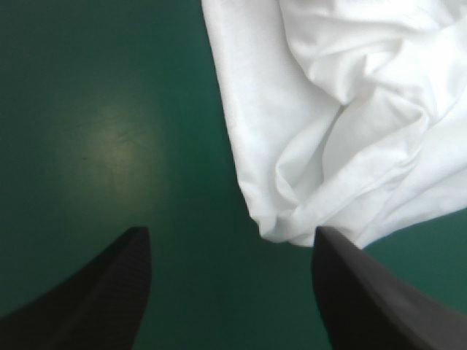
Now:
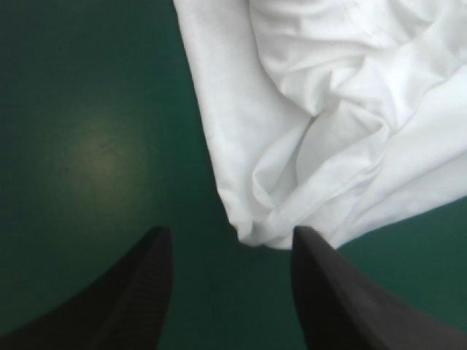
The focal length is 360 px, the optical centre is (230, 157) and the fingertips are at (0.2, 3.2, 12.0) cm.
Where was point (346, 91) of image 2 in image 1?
[382, 77]
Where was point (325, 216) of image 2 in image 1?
[354, 212]
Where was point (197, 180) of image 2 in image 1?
[217, 172]
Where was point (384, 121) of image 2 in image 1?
[423, 110]
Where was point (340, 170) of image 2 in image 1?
[373, 163]
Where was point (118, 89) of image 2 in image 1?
[138, 76]
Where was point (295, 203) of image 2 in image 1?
[323, 198]
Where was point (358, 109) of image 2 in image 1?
[395, 97]
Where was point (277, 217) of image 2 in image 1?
[303, 212]
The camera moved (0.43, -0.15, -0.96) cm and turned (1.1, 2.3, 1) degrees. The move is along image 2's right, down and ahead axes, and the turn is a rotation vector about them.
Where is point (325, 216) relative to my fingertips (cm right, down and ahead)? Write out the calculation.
Match in image 1: (354, 212)
Lens distortion: small
With the camera's turn undone = (354, 212) rotated by (-1.1, -2.3, -1) degrees = (339, 216)
Parallax in x = 339 - 325 = 14 px
Pixels from centre = 339 - 230 = 109 px
Depth = (focal length × move right - pixels from centre × move ahead) / parallax = (360 × 0.43 - 109 × (-0.96)) / 14 = (154.8 - (-104.64)) / 14 = 259.44 / 14 = 18.5 cm
Right of the camera = (x - centre x) × depth / focal length = (325 - 230) × 18.5 / 360 = 4.9 cm
Down from the camera = (y - centre y) × depth / focal length = (216 - 157) × 18.5 / 360 = 3.0 cm
From the fingertips = (right, down, depth) - fingertips = (4.9, 3.0, 18.5) - (0.2, 3.2, 12.0) = (4.7, -0.2, 6.5) cm
Would the fingertips close on that exact spot? no
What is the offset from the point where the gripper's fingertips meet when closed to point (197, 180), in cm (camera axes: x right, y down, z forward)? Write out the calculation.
Match in image 1: (217, 172)
Lens distortion: small
With the camera's turn undone = (217, 172) rotated by (-1.1, -2.3, -1) degrees = (203, 179)
Parallax in x = 203 - 197 = 6 px, too small to triangulate
Depth ≈ 20.5 cm
Right of the camera = (x - centre x) × depth / focal length = (197 - 230) × 20.5 / 360 = -1.9 cm
Down from the camera = (y - centre y) × depth / focal length = (180 - 157) × 20.5 / 360 = 1.3 cm
From the fingertips = (right, down, depth) - fingertips = (-1.9, 1.3, 20.5) - (0.2, 3.2, 12.0) = (-2.1, -1.9, 8.5) cm
Would the fingertips close on that exact spot? no
